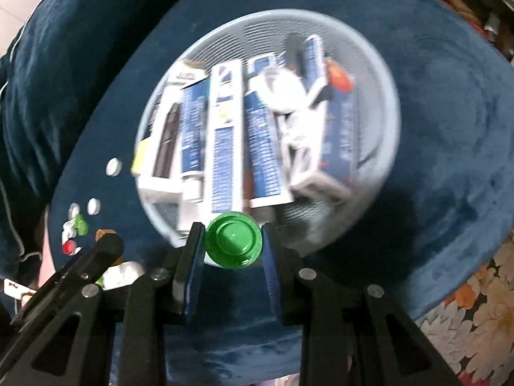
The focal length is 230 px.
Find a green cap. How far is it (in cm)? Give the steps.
Position in the image: (233, 245)
Opposite edges: (233, 211), (233, 269)
Apparent size = 269 − 211 = 58 px
Actual size ≈ 3.2 cm
Depth = focal length × actual size / apparent size = 230 × 3.2 / 58 = 12.7 cm
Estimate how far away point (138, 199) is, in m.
0.330
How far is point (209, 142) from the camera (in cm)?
15.0
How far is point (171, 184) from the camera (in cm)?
16.7
